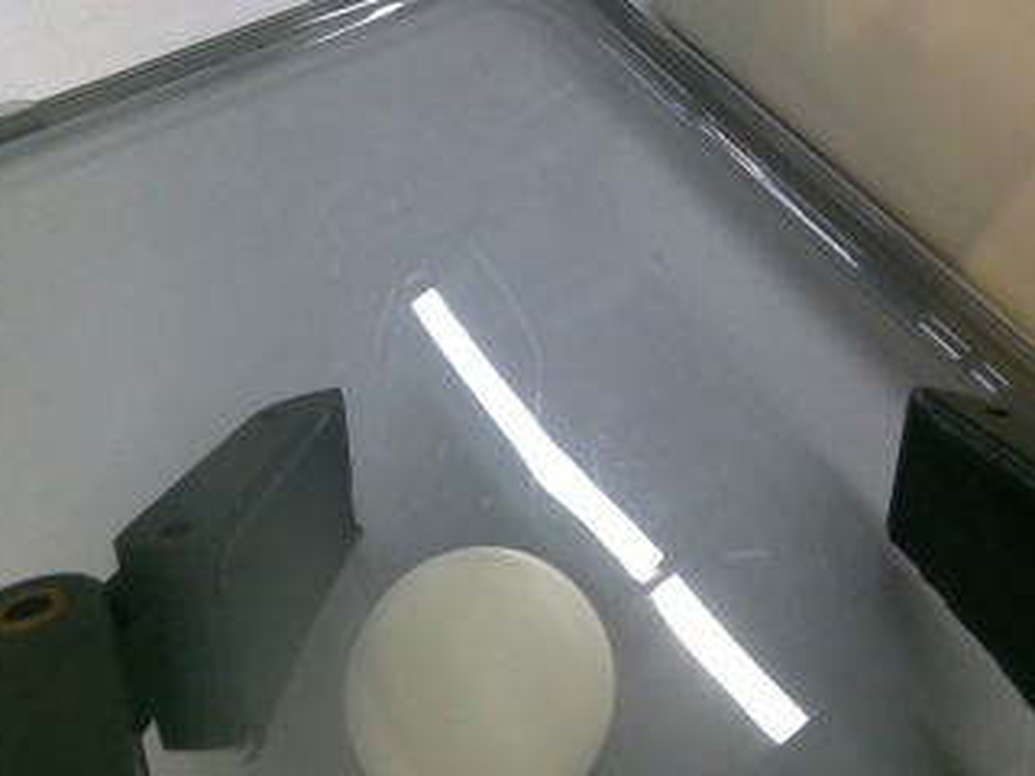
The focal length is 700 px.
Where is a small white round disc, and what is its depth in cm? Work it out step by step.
Position in the image: (480, 683)
Edges: (350, 661), (612, 661)
Size in the image = 612 - 350 = 262 px
True size: about 3.7 cm
Distance from the camera = focal length * true size / size in the image = 700 * 3.7 / 262 = 9.9 cm
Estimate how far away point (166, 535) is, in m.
0.062
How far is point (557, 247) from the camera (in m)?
0.134
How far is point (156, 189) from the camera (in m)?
0.142
